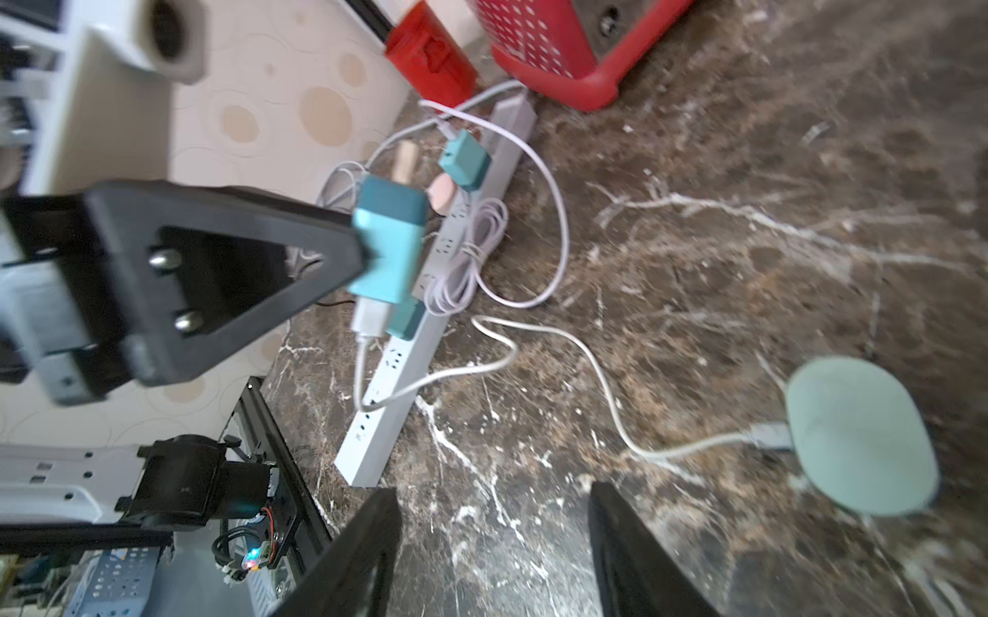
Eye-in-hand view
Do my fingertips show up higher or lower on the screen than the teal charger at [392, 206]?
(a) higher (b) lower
b
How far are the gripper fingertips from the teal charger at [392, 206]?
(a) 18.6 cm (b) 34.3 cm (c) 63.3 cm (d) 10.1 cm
d
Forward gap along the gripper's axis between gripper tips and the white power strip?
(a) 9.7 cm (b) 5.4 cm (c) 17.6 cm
c
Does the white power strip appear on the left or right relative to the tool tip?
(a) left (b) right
a
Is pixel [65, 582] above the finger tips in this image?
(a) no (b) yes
a
